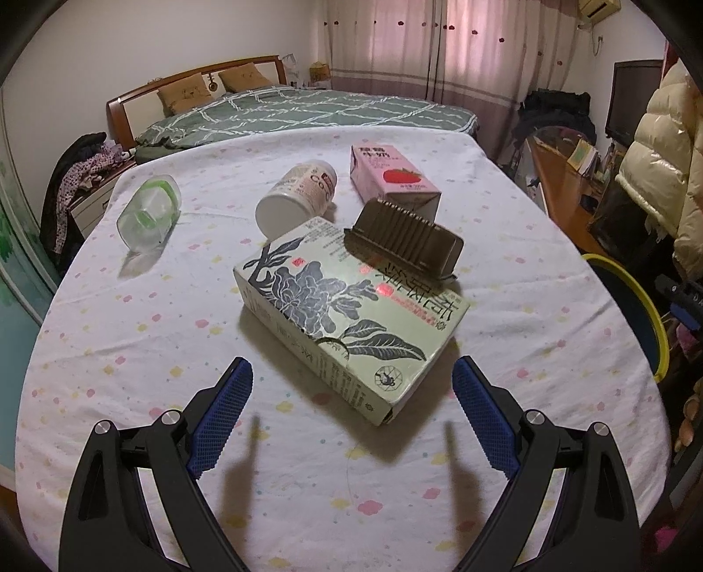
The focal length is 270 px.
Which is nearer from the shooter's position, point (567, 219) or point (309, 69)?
point (567, 219)

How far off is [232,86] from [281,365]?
2.77 metres

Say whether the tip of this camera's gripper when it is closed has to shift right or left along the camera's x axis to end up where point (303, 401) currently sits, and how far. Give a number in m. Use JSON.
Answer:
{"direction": "left", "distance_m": 0.024}

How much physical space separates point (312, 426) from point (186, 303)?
4.98 inches

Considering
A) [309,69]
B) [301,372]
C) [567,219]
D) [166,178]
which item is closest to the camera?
[301,372]

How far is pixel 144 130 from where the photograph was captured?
4.595 ft

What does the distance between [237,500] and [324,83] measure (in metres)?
3.77

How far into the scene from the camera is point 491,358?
149 millimetres

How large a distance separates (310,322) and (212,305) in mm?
90

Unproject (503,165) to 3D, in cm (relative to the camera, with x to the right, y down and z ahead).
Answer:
(163.7, -131.8, 231.4)

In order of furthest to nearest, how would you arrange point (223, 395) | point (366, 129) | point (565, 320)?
point (366, 129) → point (565, 320) → point (223, 395)

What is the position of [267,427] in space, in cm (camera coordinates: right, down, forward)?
(-4.2, 7.1, 12.2)

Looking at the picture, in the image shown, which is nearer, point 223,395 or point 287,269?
point 223,395

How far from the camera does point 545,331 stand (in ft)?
0.53

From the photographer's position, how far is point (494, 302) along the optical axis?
0.18 metres

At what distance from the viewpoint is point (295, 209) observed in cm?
18.2

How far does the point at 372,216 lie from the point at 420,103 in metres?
2.18

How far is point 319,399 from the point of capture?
13.4 centimetres

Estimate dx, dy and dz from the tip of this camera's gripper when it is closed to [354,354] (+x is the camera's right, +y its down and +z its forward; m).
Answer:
(0.003, -0.006, -0.013)

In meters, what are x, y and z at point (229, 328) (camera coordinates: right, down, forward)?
(-0.077, 0.025, 0.161)

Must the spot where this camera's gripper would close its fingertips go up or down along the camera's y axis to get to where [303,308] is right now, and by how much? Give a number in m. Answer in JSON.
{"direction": "up", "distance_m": 0.025}

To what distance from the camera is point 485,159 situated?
35.8 cm

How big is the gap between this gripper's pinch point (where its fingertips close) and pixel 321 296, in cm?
3.5

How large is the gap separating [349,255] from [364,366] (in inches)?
2.71

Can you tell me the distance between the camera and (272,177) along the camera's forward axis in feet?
0.99

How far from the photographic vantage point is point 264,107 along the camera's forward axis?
1622mm
